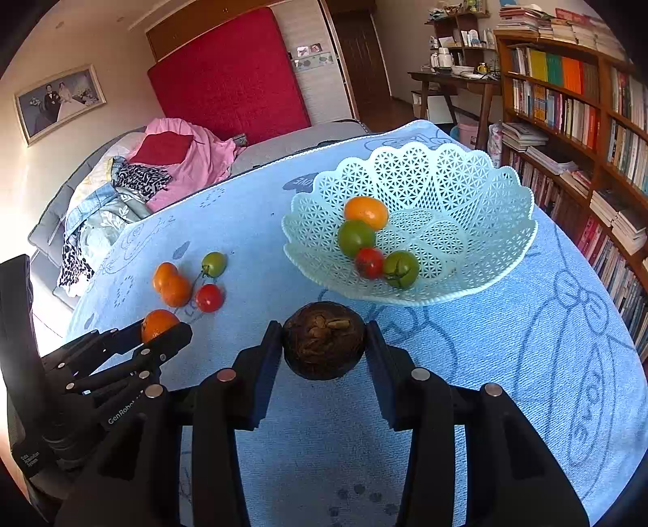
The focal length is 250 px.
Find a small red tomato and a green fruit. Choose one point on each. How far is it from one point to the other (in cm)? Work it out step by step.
Small red tomato: pixel (369, 262), depth ~ 19.2 cm
Green fruit: pixel (355, 237), depth ~ 21.1 cm
Difference across the image ~ 2.3 cm
Depth difference = 21.1 - 19.2 = 1.9 cm
Straight-line distance = sqrt(difference across the image**2 + depth difference**2) = sqrt(2.3**2 + 1.9**2) = 3.0 cm
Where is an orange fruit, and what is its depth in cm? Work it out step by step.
Location: (365, 212)
Edge pixels: (346, 203), (388, 219)
Apparent span = sqrt((388 - 346)**2 + (219 - 203)**2) = 45 px
Actual span ~ 4.4 cm
Depth = focal length * actual span / apparent span = 250 * 4.4 / 45 = 24.4 cm
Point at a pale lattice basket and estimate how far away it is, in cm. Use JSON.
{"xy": [478, 195], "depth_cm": 20.3}
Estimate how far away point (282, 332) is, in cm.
11.4
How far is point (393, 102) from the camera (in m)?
3.821
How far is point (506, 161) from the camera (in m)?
1.271
